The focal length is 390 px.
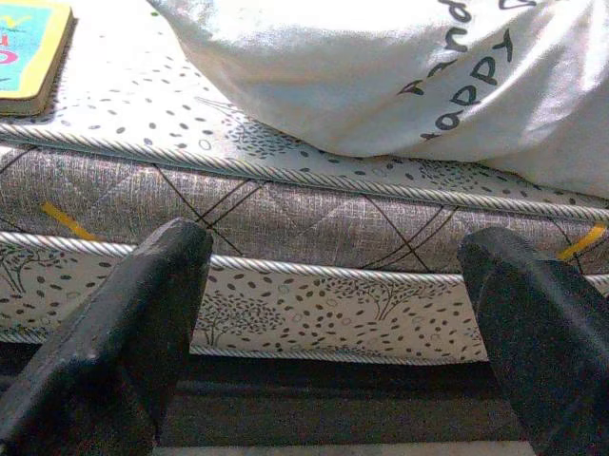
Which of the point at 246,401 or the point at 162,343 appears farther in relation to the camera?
the point at 246,401

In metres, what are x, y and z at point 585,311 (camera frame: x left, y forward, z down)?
(-0.046, 0.064, 0.014)

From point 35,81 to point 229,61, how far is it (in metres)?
0.149

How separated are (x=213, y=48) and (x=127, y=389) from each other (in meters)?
0.190

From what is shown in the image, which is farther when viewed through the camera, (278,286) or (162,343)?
(278,286)

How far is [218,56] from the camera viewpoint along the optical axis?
210 mm

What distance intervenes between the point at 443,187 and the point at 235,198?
156mm

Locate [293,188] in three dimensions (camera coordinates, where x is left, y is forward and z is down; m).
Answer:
(0.009, 0.266, -0.024)

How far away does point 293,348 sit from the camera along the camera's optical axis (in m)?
0.377

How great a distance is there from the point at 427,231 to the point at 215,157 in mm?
160

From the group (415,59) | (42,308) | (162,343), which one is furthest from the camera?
(42,308)

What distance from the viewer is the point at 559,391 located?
0.065 metres

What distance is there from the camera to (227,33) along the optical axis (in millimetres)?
203

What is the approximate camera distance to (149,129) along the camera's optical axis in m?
0.269

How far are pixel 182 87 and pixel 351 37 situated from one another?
0.171 metres

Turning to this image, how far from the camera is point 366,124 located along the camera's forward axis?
0.252 m

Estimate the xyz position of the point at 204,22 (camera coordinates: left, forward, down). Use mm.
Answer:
(53, 200, -104)

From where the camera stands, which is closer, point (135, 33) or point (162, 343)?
point (162, 343)

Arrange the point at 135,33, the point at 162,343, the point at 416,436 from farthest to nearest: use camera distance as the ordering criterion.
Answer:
the point at 416,436 > the point at 135,33 > the point at 162,343

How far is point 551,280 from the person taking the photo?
0.233ft

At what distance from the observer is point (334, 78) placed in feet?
0.732

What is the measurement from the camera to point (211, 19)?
200 millimetres
